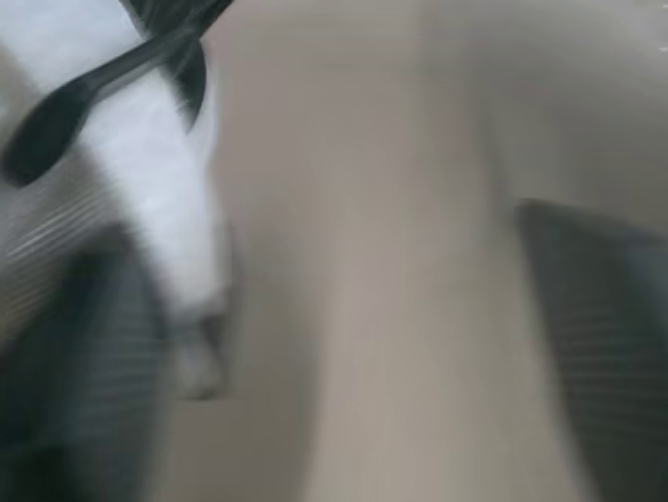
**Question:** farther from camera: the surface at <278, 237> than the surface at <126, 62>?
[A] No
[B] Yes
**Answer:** [B] Yes

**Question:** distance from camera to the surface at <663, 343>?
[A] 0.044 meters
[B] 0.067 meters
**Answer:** [B] 0.067 meters

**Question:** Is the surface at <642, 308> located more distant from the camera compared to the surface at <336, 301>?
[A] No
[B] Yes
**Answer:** [A] No

